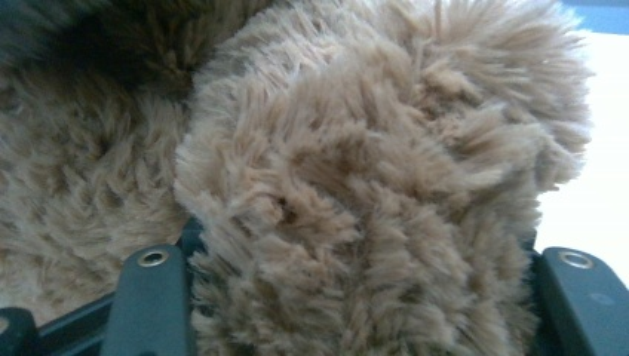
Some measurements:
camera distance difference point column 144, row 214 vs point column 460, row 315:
3.5 cm.
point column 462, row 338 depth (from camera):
6.2 cm.
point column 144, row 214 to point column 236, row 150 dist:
4.6 cm.
